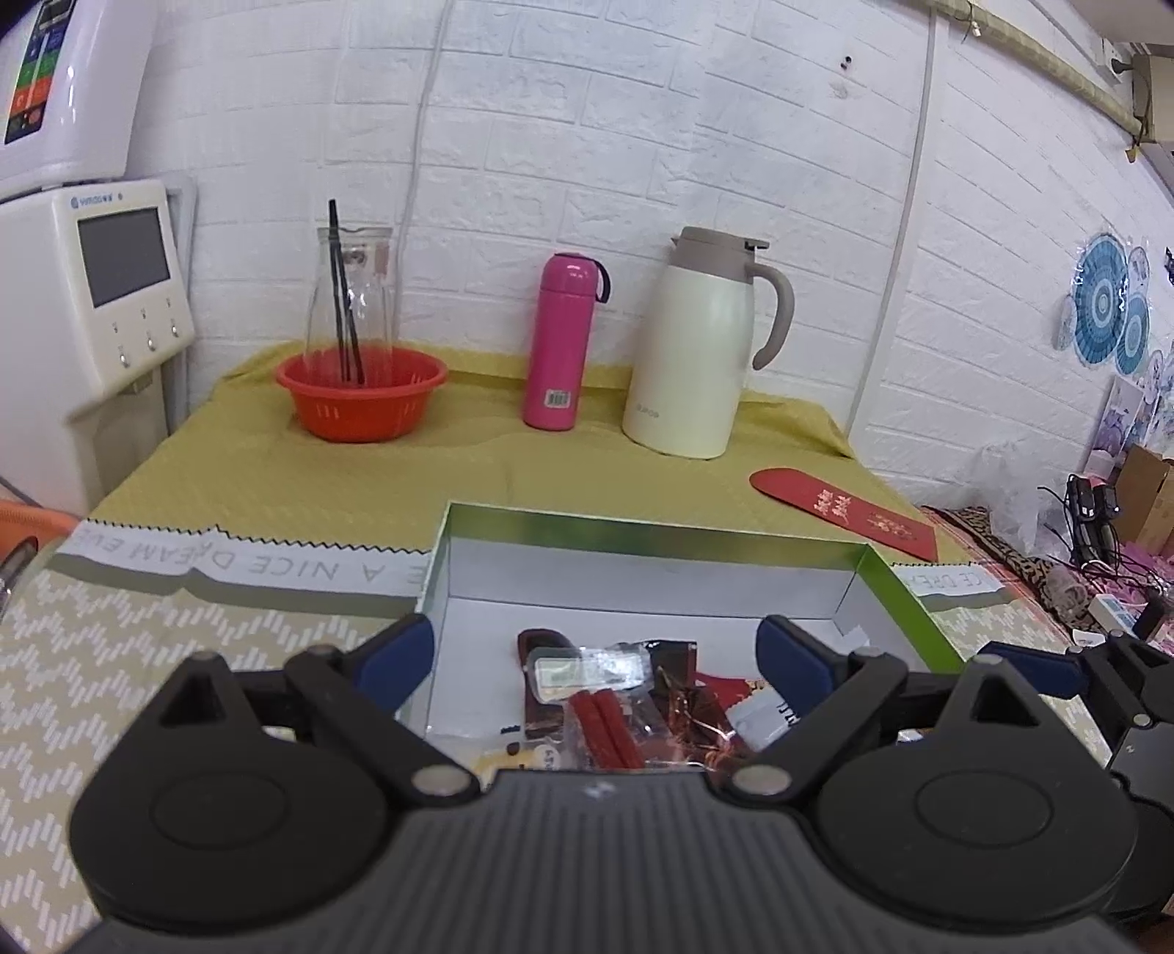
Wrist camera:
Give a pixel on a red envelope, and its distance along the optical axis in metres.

844,514, 0.558m

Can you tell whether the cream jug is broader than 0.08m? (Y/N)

Y

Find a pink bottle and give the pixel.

562,346

